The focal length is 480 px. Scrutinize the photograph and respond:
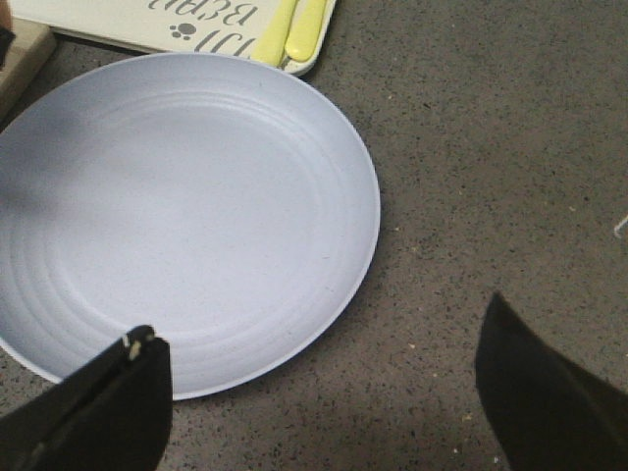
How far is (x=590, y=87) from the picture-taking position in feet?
1.26

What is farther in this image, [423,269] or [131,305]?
[423,269]

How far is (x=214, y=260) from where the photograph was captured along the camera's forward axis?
285mm

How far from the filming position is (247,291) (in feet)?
0.91

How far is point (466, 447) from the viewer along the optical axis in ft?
0.79

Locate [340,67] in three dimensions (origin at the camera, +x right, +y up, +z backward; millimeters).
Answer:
(23, 122, -376)

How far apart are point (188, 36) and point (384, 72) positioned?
0.504 ft

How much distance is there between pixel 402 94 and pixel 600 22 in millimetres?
212

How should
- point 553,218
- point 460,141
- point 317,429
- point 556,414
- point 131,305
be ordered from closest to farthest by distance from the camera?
point 556,414
point 317,429
point 131,305
point 553,218
point 460,141

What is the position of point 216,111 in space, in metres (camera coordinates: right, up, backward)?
(-0.066, 0.079, -0.339)

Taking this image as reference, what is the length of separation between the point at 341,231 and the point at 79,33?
24.6 cm

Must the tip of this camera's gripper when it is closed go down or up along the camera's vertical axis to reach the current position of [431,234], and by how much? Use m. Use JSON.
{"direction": "up", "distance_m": 0.026}

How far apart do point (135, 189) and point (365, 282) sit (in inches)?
6.09

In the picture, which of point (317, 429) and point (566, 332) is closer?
point (317, 429)

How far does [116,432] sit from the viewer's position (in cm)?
9.0

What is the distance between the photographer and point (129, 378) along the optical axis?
9.5cm

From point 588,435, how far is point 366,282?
213mm

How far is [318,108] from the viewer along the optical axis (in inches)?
12.47

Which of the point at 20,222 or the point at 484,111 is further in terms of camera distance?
the point at 484,111

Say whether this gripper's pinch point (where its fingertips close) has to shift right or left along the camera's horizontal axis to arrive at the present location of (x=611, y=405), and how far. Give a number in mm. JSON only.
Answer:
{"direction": "right", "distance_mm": 44}

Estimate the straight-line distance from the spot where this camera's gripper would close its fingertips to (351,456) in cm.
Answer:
14.6

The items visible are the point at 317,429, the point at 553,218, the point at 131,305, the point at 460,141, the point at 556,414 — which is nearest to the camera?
the point at 556,414

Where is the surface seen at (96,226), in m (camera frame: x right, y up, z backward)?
(-0.128, -0.001, -0.291)

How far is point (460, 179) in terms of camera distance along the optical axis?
32.9 centimetres

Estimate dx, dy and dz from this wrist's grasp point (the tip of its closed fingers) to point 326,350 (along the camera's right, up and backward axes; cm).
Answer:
(0.5, -3.7, -14.6)

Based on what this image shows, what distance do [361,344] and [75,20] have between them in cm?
32.6

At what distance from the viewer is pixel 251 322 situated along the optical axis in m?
0.27
